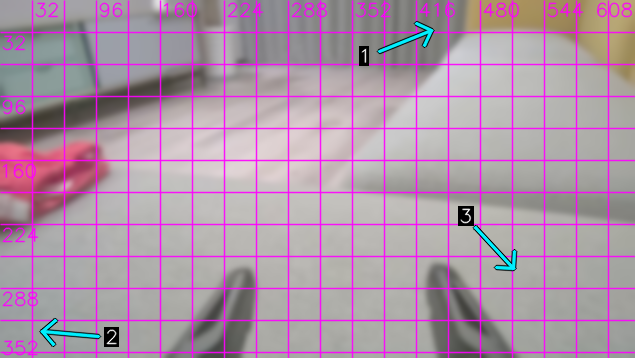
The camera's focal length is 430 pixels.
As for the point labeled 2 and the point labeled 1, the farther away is the point labeled 1.
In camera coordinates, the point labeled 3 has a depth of 288 mm.
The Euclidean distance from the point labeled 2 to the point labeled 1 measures 3725 mm.
